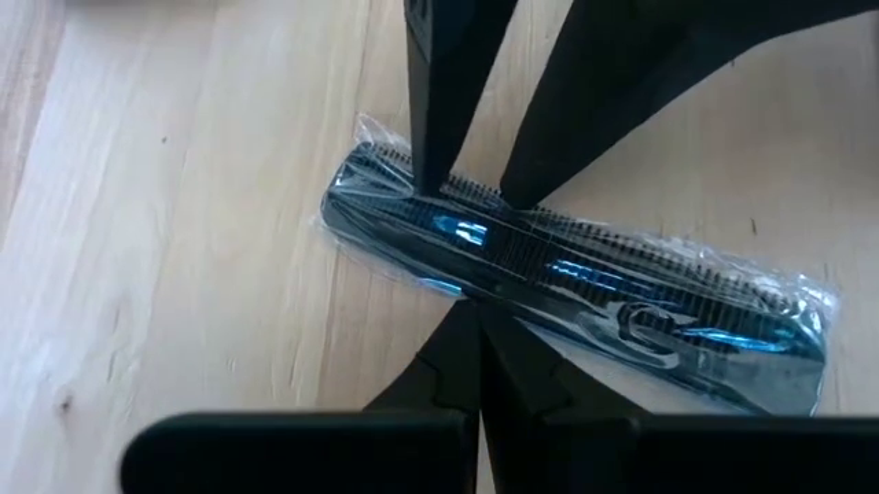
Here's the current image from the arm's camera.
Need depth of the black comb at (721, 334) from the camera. about 10.7 cm
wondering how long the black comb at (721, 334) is about 12.8 cm
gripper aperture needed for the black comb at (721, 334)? about 2.9 cm
